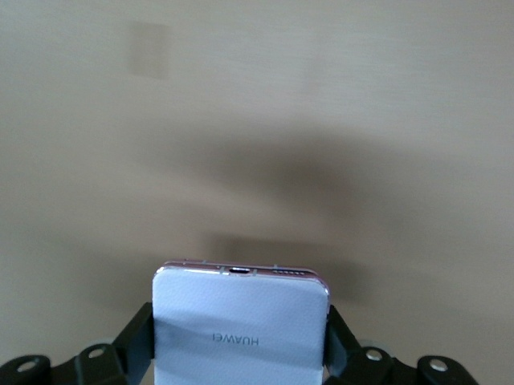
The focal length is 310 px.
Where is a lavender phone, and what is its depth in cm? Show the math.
Pixel: (234, 324)
Edges: (154, 322), (325, 322)
Span in the image = 325 - 154 = 171 px
Real span ≈ 7.1 cm
Distance = focal length · real span / span in the image = 310 · 7.1 / 171 = 12.9 cm
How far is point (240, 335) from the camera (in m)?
0.128
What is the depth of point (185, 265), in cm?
13.2
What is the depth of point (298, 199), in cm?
19.0
